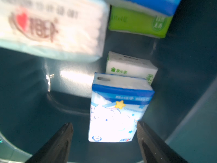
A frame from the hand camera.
**Question:** The spot at pixel (198, 67) is how far from the camera?
**Answer:** 7.3cm.

**Question:** Which of the spot at pixel (143, 46) and the spot at pixel (19, 72) is at the greater distance from the camera?
**Answer:** The spot at pixel (143, 46).

**Question:** What is the distance between the spot at pixel (170, 43) and the spot at pixel (57, 132), measured point to point?
**Answer:** 13.2cm.

**Question:** Checking: how far is the spot at pixel (198, 67) from the spot at pixel (15, 142)?
**Answer:** 17.4cm.

**Question:** Compute the depth of the spot at pixel (15, 142) in camera coordinates.
**Answer:** 8.7cm.

